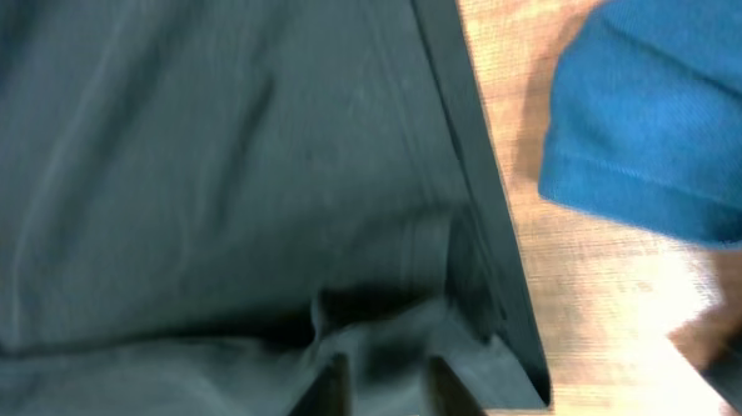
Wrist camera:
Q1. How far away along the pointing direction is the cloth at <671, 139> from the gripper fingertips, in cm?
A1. 7.2 centimetres

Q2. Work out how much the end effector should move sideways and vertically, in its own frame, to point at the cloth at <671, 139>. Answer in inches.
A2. Right: 3.9 inches, up: 1.5 inches

